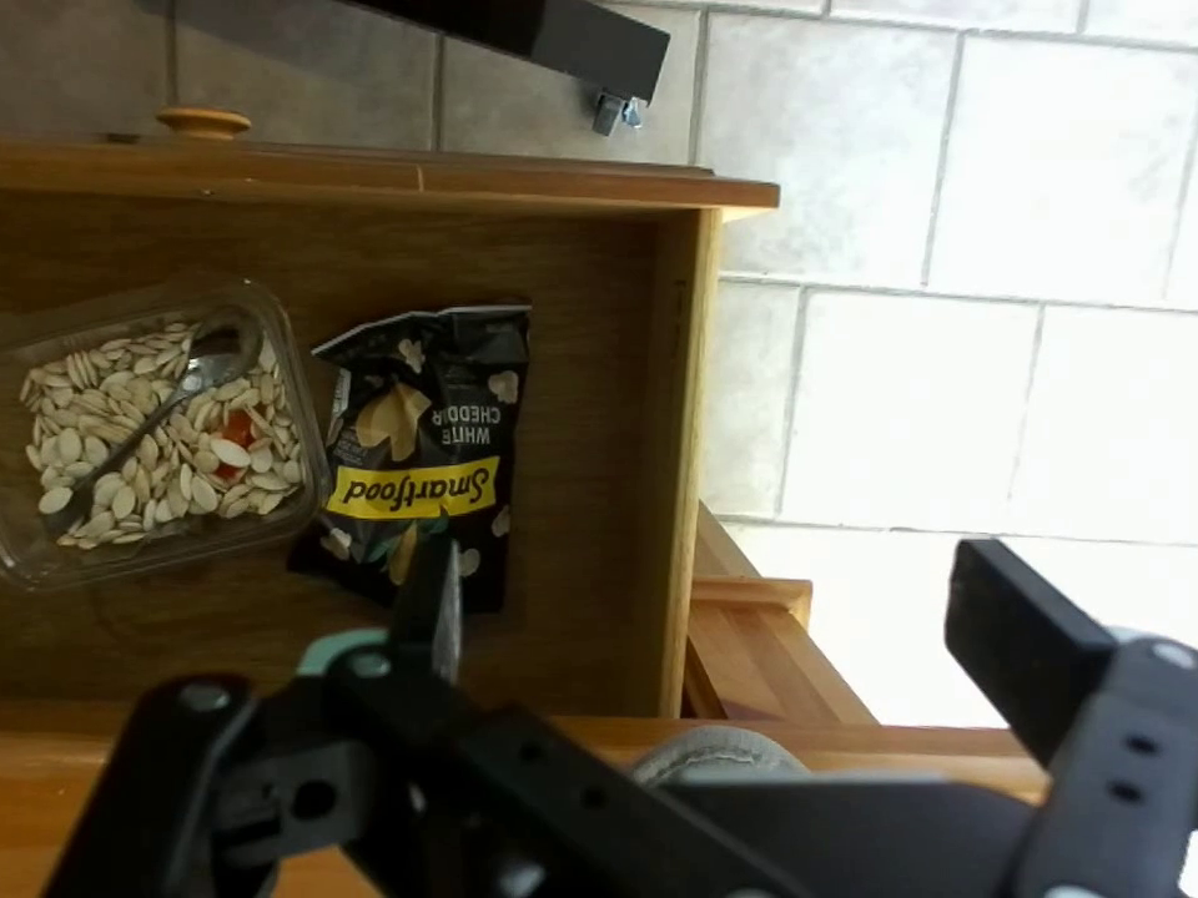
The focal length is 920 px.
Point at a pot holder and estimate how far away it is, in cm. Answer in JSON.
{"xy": [716, 746], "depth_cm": 30.1}
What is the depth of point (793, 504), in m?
1.239
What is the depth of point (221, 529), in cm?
50.4
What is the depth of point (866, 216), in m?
1.159
